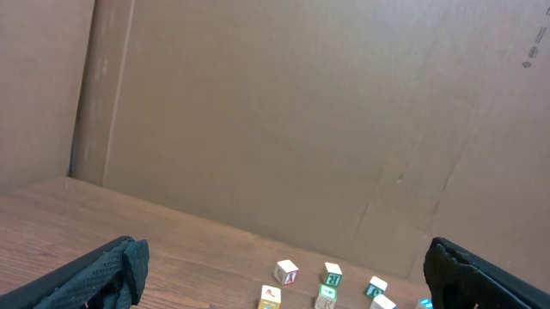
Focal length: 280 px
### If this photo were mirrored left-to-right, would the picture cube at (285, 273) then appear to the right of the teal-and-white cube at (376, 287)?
yes

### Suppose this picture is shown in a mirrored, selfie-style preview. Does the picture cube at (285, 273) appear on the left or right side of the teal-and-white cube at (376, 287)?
right

